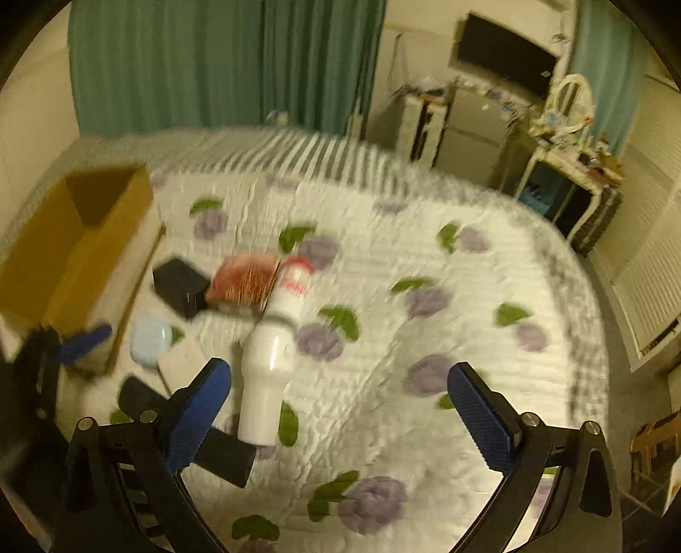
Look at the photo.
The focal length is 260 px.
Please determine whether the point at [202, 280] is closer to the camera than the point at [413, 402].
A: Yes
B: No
B: No
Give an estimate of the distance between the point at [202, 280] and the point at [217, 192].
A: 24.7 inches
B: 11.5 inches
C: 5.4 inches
C: 5.4 inches
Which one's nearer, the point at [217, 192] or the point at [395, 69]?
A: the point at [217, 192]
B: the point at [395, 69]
A: the point at [217, 192]
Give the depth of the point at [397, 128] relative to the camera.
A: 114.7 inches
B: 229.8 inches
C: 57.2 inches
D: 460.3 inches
C: 57.2 inches
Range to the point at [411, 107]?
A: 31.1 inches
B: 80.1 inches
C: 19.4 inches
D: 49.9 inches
D: 49.9 inches
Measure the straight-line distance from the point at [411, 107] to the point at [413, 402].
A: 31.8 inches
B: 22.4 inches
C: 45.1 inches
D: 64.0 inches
D: 64.0 inches
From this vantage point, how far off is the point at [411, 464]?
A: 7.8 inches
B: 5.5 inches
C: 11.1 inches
B: 5.5 inches
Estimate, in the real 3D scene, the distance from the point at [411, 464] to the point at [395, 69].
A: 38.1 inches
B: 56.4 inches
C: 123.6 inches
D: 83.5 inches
D: 83.5 inches
